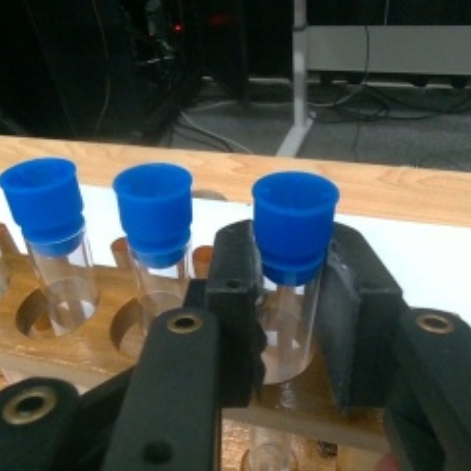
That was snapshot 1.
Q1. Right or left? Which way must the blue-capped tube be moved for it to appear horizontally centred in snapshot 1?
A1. right

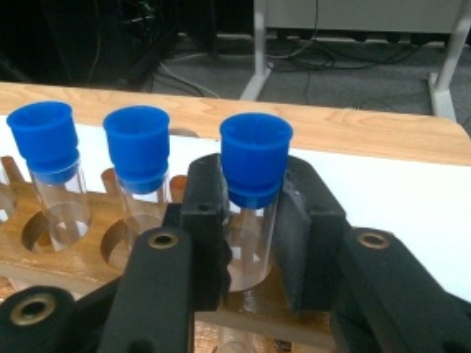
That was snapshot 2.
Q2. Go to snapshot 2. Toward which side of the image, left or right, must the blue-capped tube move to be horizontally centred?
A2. right

